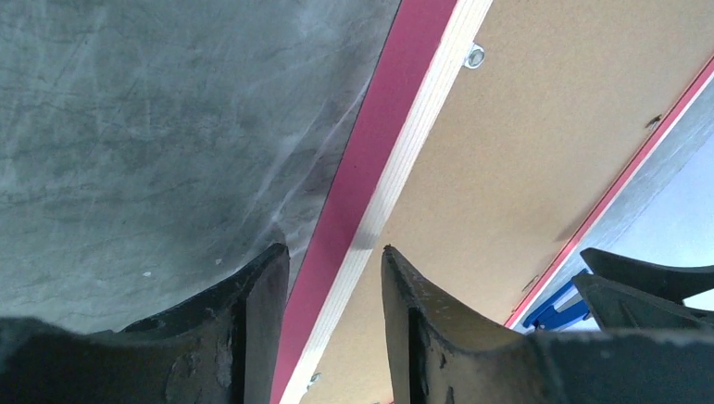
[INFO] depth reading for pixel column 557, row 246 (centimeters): 37.5
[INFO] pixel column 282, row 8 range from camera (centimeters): 9.8
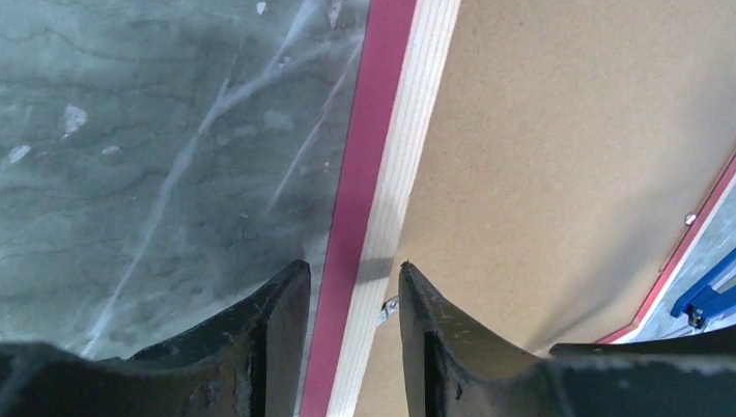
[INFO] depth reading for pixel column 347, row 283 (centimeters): 15.4
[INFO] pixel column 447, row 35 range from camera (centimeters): 12.1
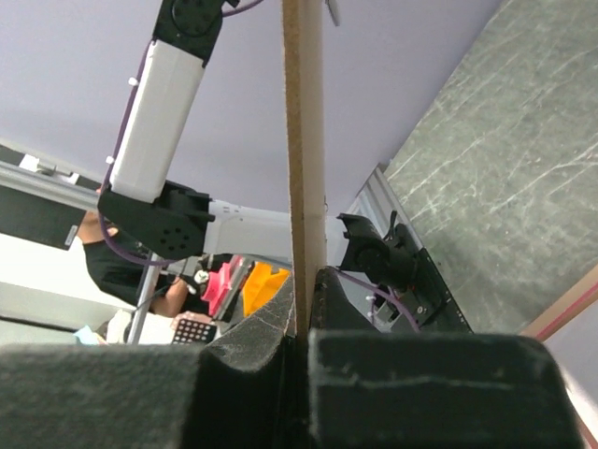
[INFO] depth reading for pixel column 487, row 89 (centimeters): 63.8
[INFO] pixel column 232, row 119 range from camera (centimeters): 78.1
